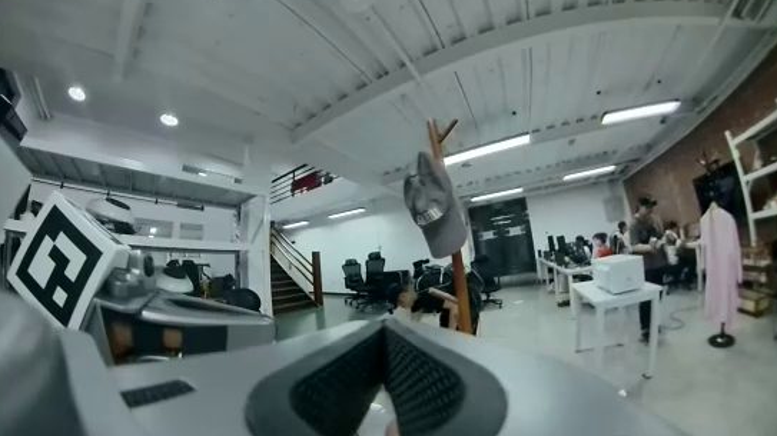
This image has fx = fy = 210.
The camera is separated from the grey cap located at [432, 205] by fifty-two centimetres.
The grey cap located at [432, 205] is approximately eleven centimetres in width.
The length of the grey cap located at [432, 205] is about twenty-three centimetres.
